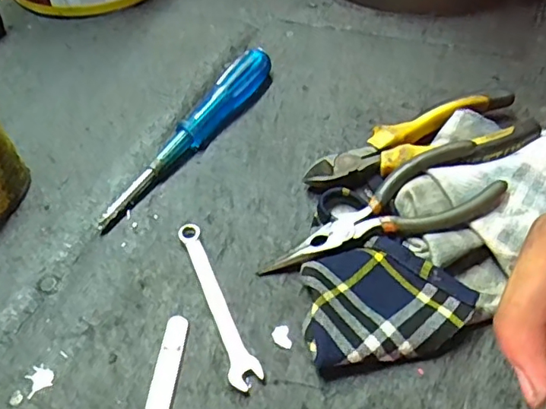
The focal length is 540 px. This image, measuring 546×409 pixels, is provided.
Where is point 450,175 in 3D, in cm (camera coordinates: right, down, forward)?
(10.9, -1.8, 33.0)

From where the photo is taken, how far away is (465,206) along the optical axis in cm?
31.9

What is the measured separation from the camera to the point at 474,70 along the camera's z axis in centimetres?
42.6

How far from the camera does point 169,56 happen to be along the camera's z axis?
0.480 meters

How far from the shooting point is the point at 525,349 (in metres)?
0.151

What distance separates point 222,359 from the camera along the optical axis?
29.4 cm

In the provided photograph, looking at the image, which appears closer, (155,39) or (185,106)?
(185,106)

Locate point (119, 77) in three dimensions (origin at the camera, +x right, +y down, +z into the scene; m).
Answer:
(-0.134, -0.111, 0.468)

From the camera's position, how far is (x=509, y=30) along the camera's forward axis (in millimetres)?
453

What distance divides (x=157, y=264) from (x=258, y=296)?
0.068 meters

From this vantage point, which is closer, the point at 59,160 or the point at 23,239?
the point at 23,239

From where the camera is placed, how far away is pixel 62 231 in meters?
0.358

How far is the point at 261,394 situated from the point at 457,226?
150 millimetres

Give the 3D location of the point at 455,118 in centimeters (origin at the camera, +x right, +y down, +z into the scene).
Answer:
(12.5, -5.9, 36.8)

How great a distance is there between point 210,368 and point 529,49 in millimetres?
349

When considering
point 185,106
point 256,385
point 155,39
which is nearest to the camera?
point 256,385

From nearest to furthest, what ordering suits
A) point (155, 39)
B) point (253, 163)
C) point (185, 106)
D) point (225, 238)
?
point (225, 238) → point (253, 163) → point (185, 106) → point (155, 39)

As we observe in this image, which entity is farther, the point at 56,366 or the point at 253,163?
the point at 253,163

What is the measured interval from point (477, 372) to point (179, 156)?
9.52 inches

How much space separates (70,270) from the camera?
339 millimetres

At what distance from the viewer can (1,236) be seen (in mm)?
357

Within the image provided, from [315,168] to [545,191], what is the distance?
0.144 meters

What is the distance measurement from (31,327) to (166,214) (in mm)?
107
